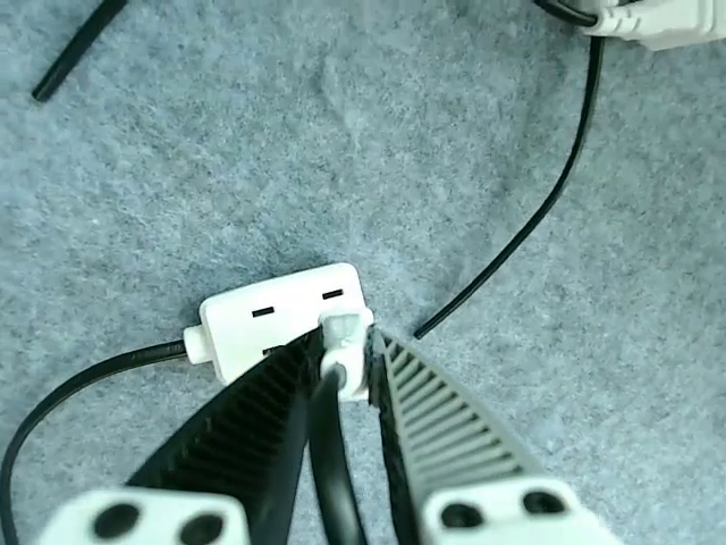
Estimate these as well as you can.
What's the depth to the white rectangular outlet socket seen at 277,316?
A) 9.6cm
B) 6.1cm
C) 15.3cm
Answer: C
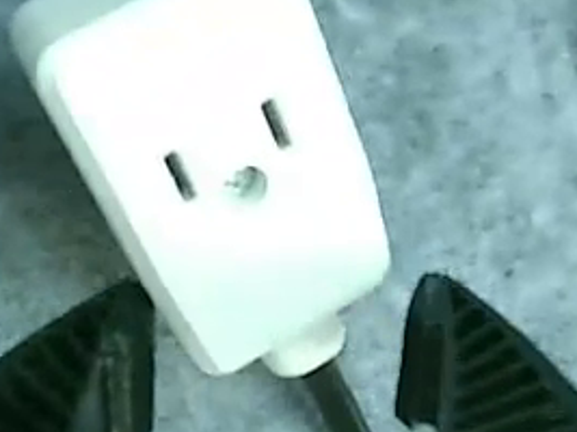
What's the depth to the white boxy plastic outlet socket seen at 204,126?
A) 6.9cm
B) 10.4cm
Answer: B
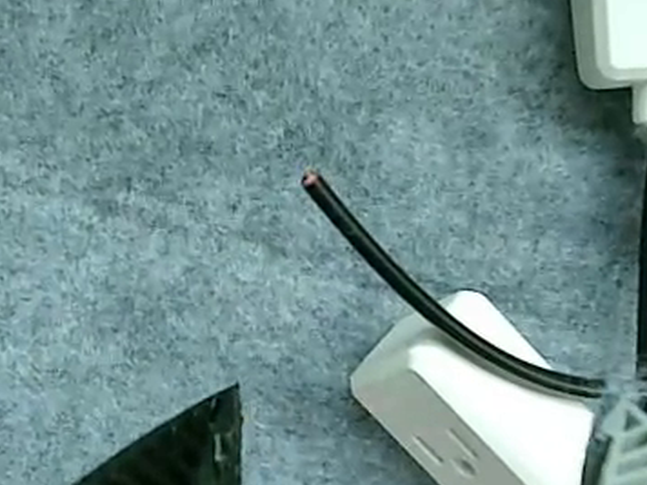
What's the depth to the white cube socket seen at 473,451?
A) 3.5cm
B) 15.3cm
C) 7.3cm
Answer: B
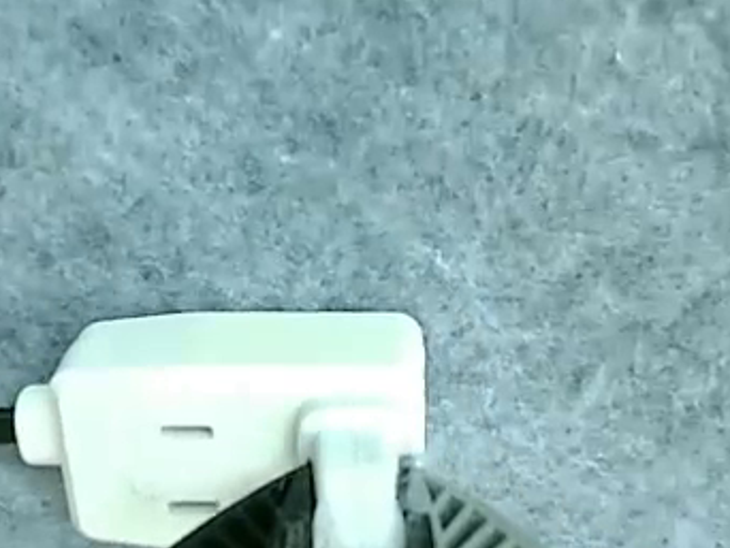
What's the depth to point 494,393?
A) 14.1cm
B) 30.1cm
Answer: A
